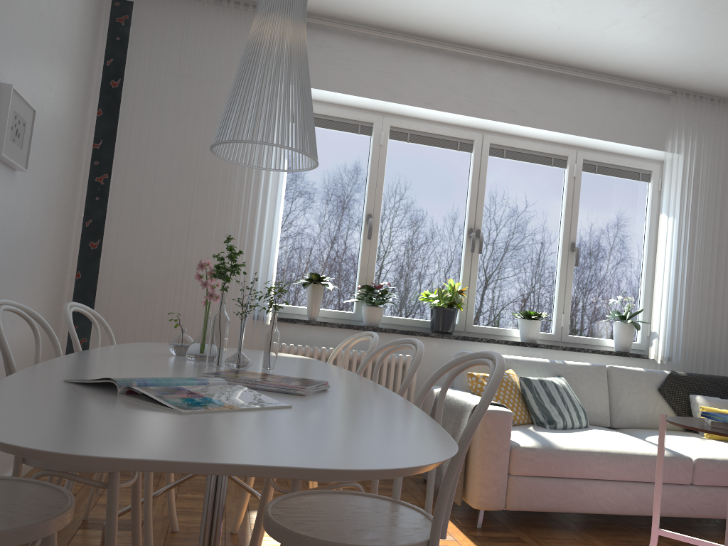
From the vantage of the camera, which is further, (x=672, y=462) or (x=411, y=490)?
(x=411, y=490)

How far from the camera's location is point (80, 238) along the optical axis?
379cm

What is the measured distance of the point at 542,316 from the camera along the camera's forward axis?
4.41 metres

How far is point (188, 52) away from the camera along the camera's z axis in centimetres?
388

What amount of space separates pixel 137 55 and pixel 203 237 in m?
1.17

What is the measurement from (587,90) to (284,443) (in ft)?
14.3

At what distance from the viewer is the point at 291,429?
103cm

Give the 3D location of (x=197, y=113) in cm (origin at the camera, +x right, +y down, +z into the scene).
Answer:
(-102, -105, 388)

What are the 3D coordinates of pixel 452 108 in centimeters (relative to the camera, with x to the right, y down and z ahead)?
(61, -121, 433)

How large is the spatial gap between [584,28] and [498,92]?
2.30 ft

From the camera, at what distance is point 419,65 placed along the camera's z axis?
14.1 feet

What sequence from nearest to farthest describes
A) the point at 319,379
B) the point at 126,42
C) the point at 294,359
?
1. the point at 319,379
2. the point at 294,359
3. the point at 126,42

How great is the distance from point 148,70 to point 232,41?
55cm

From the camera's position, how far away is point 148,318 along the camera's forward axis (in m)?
3.78

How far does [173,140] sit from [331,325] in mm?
1515

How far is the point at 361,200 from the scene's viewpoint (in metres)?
4.43

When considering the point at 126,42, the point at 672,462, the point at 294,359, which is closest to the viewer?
the point at 294,359

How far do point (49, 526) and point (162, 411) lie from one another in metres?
0.40

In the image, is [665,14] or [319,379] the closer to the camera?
[319,379]

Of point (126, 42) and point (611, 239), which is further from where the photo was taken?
point (611, 239)

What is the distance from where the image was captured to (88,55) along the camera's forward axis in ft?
11.8

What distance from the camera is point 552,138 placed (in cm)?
464

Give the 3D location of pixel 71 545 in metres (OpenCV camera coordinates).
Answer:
(-1.11, 1.00, 2.40)
